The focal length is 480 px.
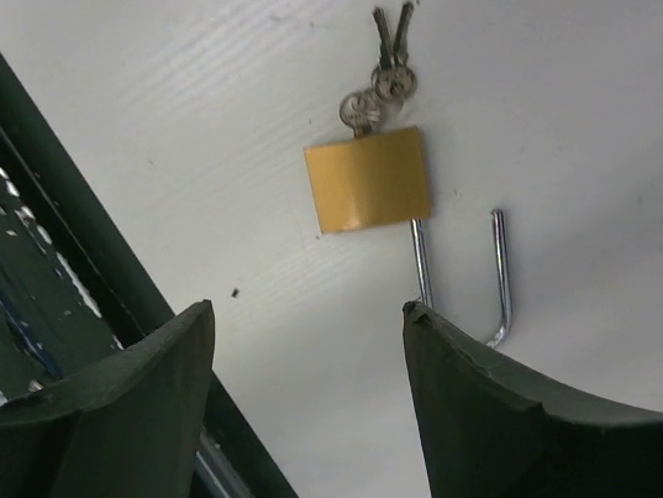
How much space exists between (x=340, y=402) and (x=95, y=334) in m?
0.166

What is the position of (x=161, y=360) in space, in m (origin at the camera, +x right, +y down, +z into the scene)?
(-0.034, 0.022, 0.095)

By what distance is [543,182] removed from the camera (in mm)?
239

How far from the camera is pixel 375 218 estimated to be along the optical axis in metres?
0.241

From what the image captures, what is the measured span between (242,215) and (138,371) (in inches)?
7.43

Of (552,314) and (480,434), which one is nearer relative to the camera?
(480,434)

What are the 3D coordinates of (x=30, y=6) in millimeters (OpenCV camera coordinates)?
(-168, -135, 261)

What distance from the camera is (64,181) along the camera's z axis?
12.01 inches

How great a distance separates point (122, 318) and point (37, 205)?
3.55 inches

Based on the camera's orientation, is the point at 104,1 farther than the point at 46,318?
No

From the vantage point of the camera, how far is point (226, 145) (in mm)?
262

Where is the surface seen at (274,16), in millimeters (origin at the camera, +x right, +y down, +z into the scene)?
(-29, -116, 241)

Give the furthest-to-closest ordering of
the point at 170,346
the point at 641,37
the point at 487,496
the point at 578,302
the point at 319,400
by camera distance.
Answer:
1. the point at 319,400
2. the point at 578,302
3. the point at 641,37
4. the point at 170,346
5. the point at 487,496

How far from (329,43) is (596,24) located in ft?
0.397

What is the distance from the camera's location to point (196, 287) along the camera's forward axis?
0.948 ft

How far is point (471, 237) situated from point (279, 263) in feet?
0.346

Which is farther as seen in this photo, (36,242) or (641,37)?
(36,242)

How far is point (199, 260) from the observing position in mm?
284

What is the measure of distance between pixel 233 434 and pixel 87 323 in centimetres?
12.5

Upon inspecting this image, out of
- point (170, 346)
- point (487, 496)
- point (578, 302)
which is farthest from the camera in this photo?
point (578, 302)

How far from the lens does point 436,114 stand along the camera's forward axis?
239mm

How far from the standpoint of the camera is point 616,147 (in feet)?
0.752

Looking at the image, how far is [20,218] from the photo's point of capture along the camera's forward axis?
11.69 inches
